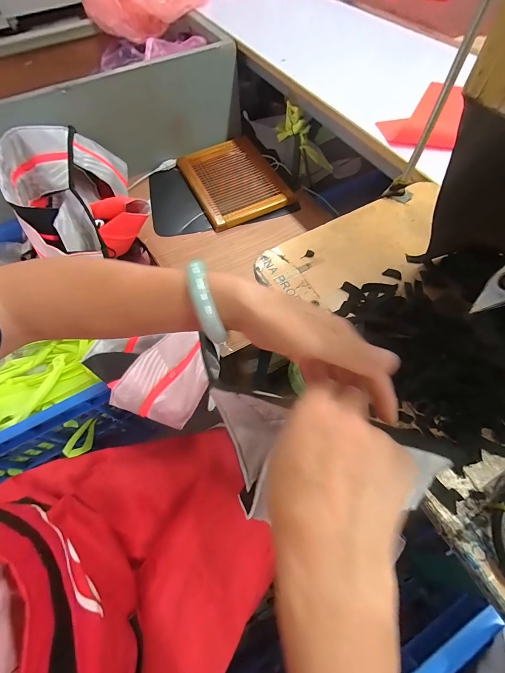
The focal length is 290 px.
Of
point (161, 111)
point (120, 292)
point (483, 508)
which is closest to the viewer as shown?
point (120, 292)

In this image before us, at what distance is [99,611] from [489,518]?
36.6 cm

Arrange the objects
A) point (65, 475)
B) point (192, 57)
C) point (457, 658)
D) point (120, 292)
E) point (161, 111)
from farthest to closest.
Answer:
point (161, 111) → point (192, 57) → point (65, 475) → point (457, 658) → point (120, 292)

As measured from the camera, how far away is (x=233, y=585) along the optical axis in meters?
0.40

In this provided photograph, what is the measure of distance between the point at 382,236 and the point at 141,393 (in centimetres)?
43.4

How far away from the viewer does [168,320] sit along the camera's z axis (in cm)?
24.6

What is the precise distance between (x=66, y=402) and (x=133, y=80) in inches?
30.65

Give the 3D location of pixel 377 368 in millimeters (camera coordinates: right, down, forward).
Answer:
(80, 21, 189)

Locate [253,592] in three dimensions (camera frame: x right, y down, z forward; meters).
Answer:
(0.001, 0.342, 0.394)

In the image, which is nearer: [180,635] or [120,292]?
[120,292]

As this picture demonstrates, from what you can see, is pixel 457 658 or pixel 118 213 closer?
pixel 457 658

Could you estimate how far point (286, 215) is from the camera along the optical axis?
0.80 meters

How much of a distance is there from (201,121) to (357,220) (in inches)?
28.36

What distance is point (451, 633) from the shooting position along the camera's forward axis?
1.185 ft

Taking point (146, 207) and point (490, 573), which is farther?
point (146, 207)

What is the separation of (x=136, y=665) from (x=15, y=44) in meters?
1.36

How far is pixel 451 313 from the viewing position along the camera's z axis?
35.6 cm

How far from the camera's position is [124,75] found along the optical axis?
702 millimetres

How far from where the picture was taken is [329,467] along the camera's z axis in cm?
15.8

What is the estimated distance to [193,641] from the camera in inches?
14.20

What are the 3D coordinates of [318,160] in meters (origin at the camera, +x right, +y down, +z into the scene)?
(0.178, -0.478, 0.802)

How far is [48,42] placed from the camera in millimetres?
829

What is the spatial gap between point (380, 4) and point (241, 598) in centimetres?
151.8
